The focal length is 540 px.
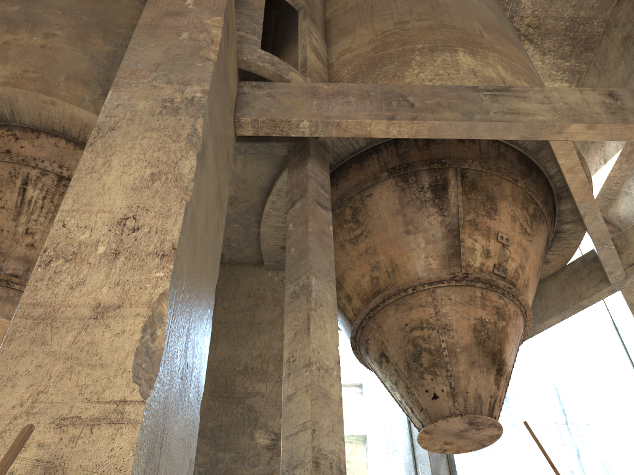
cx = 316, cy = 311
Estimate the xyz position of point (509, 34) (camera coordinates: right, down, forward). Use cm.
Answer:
(246, -354, 697)

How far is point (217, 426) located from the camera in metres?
5.85

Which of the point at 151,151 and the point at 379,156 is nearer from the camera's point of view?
the point at 151,151

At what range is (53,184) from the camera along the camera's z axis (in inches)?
219

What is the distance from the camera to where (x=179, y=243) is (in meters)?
2.65

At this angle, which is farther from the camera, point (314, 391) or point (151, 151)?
point (314, 391)

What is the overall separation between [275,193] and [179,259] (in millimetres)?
3848

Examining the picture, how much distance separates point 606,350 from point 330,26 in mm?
23350

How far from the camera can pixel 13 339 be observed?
2215mm

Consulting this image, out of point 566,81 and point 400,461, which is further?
point 400,461

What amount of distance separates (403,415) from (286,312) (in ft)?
118

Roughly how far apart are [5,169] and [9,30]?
1.72 metres

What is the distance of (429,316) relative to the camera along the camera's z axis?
5.33m

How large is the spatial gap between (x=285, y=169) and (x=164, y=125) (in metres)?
2.96

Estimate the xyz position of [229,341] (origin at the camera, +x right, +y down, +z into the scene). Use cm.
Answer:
(-106, 37, 655)

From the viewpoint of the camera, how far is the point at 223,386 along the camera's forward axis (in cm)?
616

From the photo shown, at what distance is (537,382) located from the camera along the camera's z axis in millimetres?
49815

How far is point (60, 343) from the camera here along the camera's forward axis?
2208 mm

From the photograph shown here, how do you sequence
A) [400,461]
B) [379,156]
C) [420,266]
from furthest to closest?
[400,461]
[379,156]
[420,266]

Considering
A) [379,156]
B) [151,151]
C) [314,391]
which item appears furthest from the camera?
[379,156]

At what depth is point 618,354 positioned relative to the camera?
2511 centimetres

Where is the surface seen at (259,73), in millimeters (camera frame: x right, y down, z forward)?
(-554, -2271, 5206)

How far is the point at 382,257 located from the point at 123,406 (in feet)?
13.0
